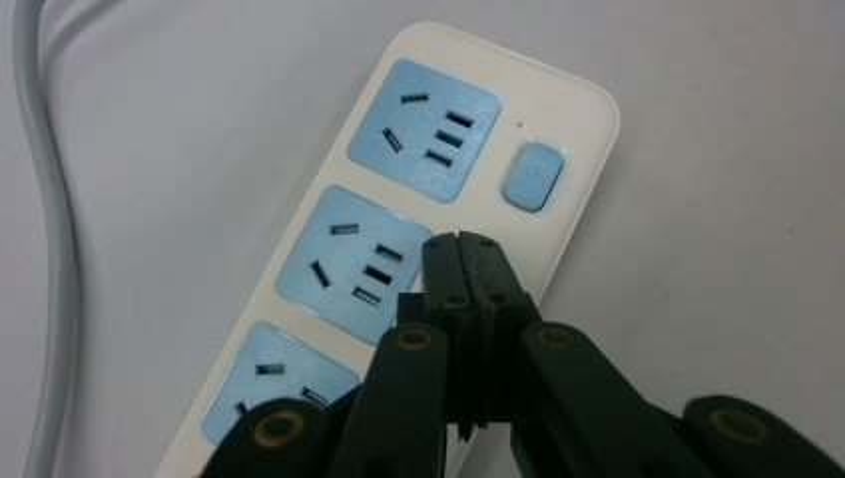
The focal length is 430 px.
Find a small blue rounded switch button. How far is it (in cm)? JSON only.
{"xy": [533, 178], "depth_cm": 11.6}
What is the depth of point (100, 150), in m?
0.167
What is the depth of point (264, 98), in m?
0.162
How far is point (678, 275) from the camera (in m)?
0.135
